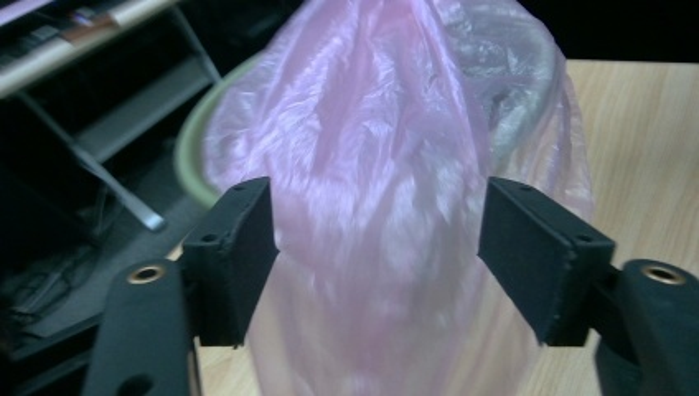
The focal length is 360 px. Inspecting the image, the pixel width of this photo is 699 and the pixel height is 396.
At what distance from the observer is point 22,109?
4.670ft

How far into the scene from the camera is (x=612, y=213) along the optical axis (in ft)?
1.059

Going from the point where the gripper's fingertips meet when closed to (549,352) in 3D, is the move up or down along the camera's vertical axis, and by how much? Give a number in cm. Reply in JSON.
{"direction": "down", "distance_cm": 10.6}

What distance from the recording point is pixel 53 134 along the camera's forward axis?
1527 mm

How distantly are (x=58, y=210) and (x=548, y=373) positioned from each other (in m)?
1.652

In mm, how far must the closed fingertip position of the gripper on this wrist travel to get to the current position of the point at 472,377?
208

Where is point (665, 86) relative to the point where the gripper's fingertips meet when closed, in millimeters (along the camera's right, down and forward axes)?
(356, -137, 298)

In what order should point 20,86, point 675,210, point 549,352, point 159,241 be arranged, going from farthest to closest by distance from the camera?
point 159,241, point 20,86, point 675,210, point 549,352

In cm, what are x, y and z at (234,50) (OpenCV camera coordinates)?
(-64.6, -83.6, 201.3)

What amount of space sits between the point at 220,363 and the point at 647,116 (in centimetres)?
51.3

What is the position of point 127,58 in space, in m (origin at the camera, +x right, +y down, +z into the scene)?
(-1.091, -0.688, 1.747)

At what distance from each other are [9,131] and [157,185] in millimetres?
598

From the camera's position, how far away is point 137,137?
1.959m

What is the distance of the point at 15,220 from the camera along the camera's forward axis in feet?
4.356

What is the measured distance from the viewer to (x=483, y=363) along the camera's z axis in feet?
0.860

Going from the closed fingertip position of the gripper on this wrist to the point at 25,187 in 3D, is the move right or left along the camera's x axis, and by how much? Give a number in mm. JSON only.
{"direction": "left", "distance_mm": 1143}

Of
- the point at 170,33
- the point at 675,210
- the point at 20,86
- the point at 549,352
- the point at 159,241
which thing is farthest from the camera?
the point at 170,33

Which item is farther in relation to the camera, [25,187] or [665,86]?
[25,187]

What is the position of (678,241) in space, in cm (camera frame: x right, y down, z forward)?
(26.9, 3.5, 29.0)

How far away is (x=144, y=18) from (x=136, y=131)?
2.069 feet

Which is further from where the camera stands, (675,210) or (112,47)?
(112,47)

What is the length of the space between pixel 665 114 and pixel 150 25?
6.793ft

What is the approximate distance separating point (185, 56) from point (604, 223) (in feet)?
6.971

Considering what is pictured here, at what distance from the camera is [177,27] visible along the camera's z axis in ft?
5.999

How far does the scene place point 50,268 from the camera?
5.230 feet

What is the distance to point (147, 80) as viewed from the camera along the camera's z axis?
72.44 inches

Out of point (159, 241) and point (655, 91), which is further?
point (159, 241)
